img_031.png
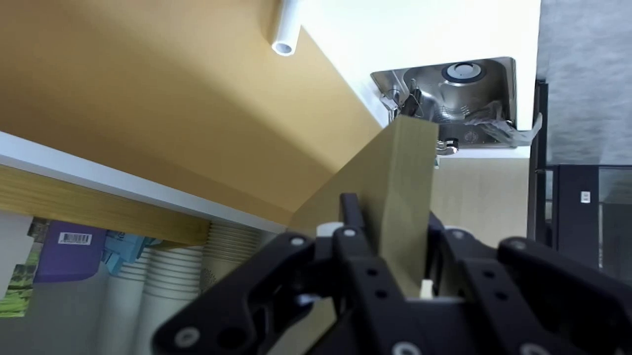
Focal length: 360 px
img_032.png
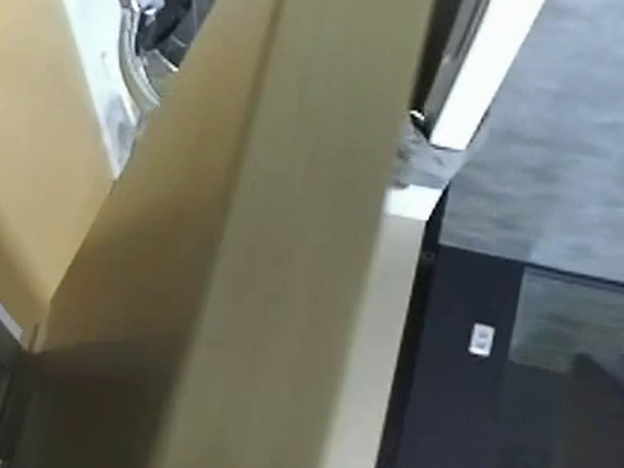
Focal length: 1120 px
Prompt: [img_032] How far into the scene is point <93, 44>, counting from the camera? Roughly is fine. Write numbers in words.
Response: one hundred seventy-three centimetres

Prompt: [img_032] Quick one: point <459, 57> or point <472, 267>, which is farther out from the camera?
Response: point <472, 267>

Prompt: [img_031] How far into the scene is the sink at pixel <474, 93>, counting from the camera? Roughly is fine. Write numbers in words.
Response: one hundred seventy-eight centimetres

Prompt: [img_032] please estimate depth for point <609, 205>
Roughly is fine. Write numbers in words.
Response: four hundred sixty centimetres

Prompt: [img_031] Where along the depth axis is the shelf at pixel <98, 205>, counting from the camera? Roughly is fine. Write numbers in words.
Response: thirty-five centimetres

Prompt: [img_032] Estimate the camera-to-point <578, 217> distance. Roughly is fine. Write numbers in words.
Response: four hundred seventy-nine centimetres

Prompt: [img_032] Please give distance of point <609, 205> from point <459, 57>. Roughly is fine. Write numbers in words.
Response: three hundred six centimetres

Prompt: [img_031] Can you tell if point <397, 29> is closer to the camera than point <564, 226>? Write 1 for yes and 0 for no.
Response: 1

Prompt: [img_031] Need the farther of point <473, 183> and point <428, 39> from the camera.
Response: point <473, 183>

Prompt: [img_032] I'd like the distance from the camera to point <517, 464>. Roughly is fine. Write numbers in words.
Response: five hundred seventy-three centimetres

